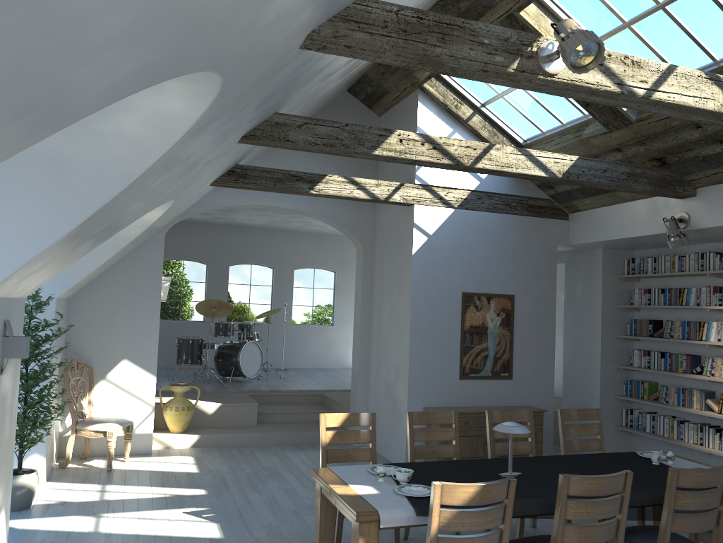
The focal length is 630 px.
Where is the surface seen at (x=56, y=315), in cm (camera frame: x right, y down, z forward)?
(-300, 43, 616)

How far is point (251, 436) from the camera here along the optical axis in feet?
26.8

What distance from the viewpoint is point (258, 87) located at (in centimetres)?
327

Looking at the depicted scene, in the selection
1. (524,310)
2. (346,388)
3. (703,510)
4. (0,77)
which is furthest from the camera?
(346,388)

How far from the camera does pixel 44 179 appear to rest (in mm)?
3092

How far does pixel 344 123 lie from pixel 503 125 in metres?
3.29

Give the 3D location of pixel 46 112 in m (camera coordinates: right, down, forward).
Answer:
(-0.75, -0.38, 1.50)

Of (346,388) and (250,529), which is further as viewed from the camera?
(346,388)

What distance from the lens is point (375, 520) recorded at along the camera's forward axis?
11.2ft

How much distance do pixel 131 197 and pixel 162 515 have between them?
121 inches

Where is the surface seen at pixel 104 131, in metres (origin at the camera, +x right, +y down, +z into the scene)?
(-1.22, -0.66, 2.96)

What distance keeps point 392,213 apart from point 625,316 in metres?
3.43

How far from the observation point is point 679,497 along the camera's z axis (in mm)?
3561

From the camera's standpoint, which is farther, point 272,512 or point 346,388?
point 346,388

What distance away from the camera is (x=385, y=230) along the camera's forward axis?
824 centimetres

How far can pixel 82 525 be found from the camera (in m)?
5.05

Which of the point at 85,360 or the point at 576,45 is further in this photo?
the point at 85,360

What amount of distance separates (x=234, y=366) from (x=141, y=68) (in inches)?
366

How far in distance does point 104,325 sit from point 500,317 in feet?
15.6

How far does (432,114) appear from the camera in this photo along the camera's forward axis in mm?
7538

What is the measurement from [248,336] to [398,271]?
433cm

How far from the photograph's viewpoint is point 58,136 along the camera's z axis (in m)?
2.95

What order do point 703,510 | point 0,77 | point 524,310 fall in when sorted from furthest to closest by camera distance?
point 524,310 → point 703,510 → point 0,77
